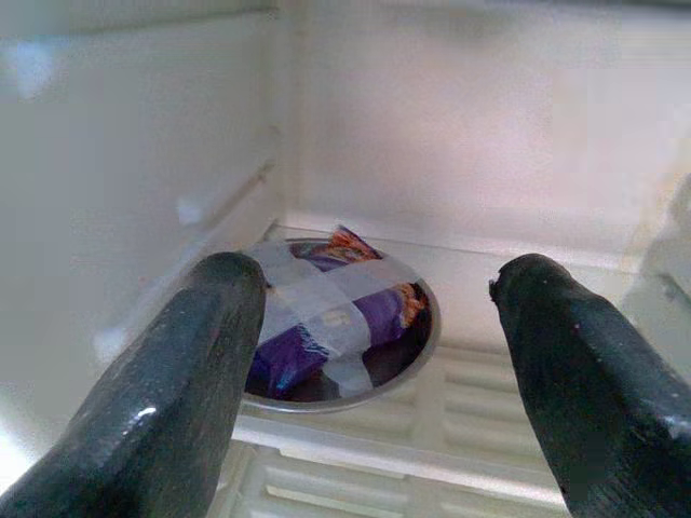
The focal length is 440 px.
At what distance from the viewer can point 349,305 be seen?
0.252 m

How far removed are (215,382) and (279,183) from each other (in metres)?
0.345

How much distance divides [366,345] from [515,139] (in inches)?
8.99

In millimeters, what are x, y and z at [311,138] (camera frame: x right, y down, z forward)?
(-28, -106, 389)

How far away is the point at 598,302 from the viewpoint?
0.242 feet

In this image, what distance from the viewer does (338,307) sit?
0.250 metres

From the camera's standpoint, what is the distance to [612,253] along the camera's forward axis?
38.9 centimetres

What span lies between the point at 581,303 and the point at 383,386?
0.156 m

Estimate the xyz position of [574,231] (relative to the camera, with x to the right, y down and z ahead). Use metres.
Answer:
(0.209, -0.023, 0.387)

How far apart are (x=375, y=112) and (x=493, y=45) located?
10.5cm

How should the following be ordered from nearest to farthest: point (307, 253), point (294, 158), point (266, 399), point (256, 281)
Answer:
point (256, 281), point (266, 399), point (307, 253), point (294, 158)

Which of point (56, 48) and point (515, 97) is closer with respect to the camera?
point (56, 48)

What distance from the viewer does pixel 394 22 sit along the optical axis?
33.5 centimetres

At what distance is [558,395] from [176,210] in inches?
8.32

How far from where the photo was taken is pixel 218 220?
29.1cm

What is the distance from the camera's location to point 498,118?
0.351 meters

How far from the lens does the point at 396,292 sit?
0.879ft

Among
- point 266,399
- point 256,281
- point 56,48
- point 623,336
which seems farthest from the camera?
point 266,399

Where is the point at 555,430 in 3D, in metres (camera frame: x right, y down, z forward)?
(0.037, 0.030, 0.074)

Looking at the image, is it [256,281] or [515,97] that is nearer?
[256,281]

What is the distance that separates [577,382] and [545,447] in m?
0.018

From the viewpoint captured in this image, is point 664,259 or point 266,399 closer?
point 266,399

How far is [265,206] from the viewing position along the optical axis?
372 millimetres
